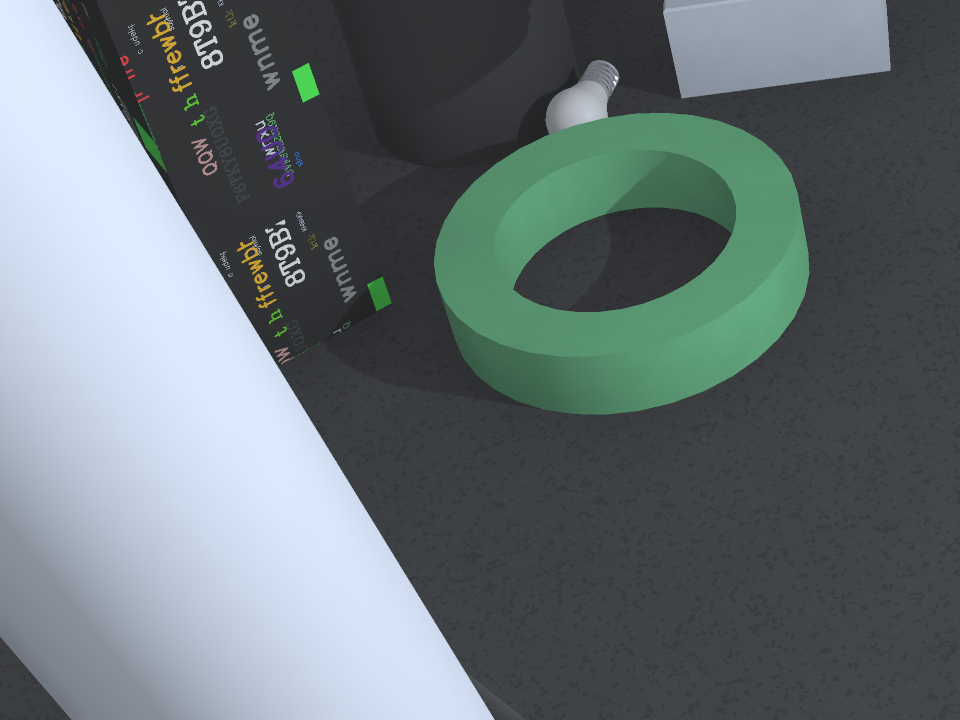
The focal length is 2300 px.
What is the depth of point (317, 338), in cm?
73.5
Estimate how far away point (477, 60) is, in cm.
76.0
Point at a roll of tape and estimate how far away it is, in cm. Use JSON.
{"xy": [649, 335], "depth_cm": 66.8}
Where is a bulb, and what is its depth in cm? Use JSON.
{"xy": [583, 98], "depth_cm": 76.7}
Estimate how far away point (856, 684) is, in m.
0.590
